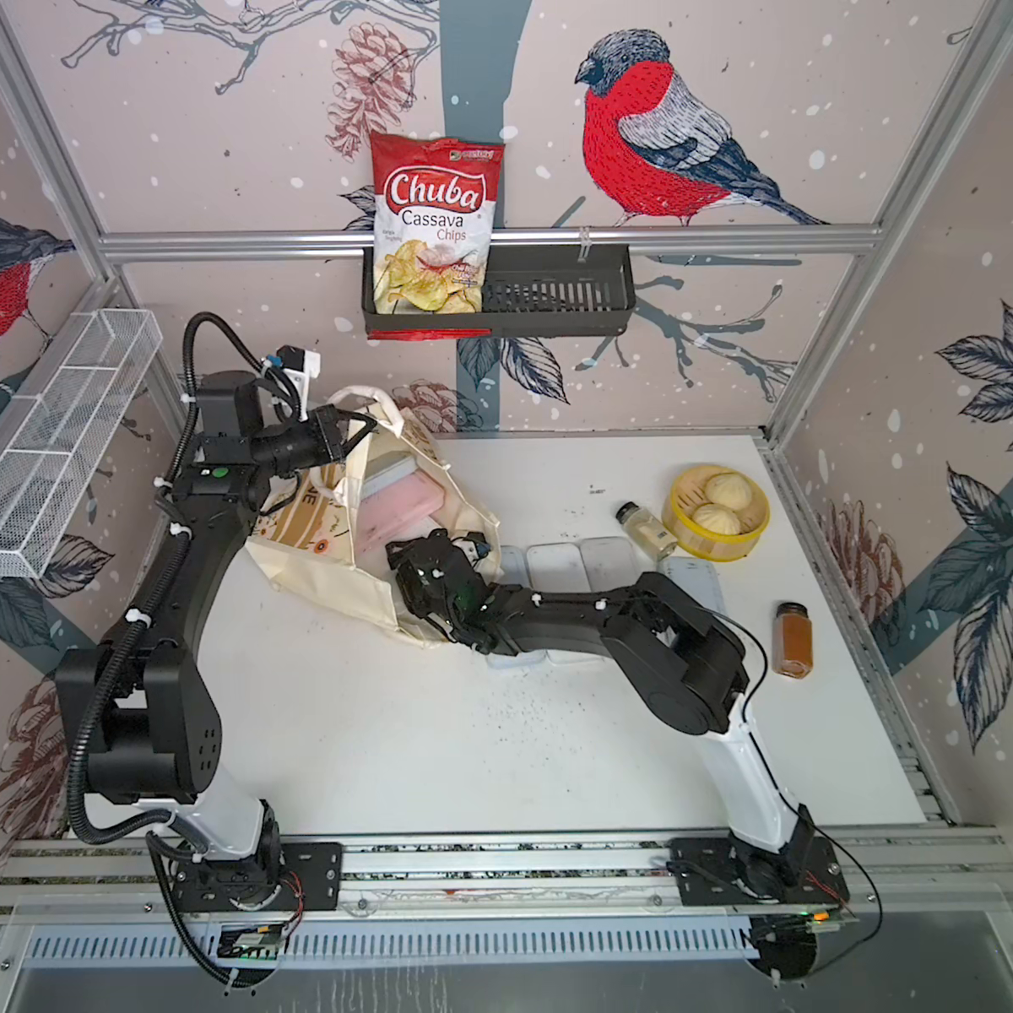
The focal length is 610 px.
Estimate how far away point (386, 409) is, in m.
0.808
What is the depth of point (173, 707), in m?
0.442
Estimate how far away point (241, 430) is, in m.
0.650
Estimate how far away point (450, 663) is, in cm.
92.6
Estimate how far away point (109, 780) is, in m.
0.460
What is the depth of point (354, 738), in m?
0.860
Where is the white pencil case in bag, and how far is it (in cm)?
(413, 761), 81.2 cm
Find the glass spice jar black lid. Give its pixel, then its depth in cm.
(644, 529), 104.1 cm
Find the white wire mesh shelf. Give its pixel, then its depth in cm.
(94, 388), 87.4 cm
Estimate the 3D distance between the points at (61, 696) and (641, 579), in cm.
49.4
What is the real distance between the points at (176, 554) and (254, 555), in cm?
47.2
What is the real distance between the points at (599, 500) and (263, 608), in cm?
61.9
